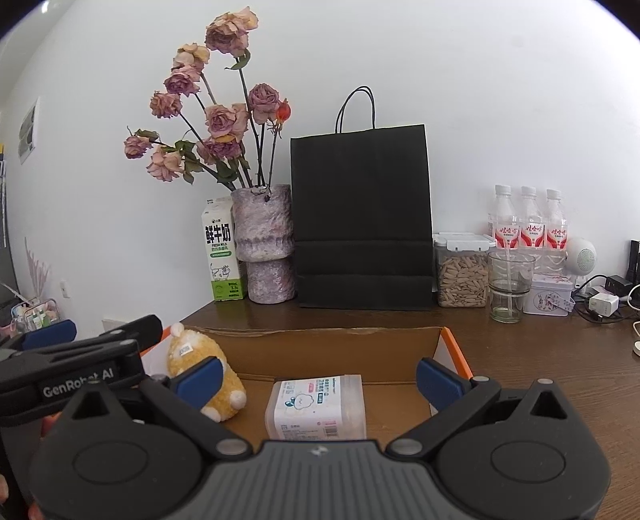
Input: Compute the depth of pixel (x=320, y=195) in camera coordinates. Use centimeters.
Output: 52.5 cm.
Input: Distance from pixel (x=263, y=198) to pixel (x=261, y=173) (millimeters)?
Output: 49 mm.
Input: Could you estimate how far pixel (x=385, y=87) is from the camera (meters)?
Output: 0.512 m.
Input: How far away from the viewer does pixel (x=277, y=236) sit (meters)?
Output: 0.573 m.
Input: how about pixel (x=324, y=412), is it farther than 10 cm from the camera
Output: Yes.
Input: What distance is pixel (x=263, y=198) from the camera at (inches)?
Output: 21.5 in.
